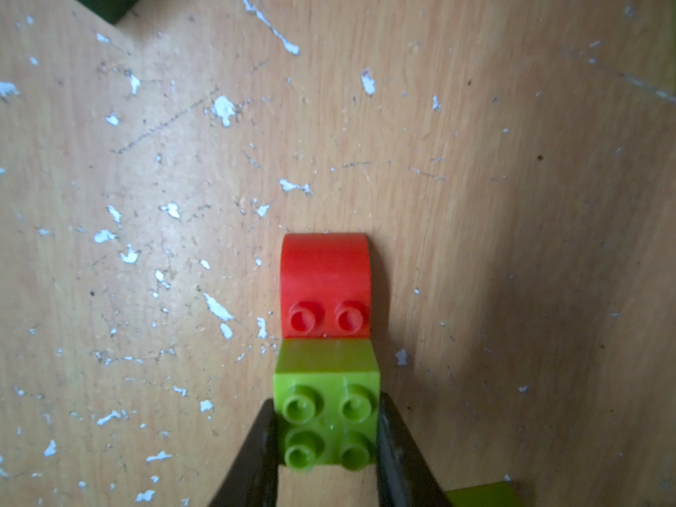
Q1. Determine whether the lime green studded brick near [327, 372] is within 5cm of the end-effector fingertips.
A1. yes

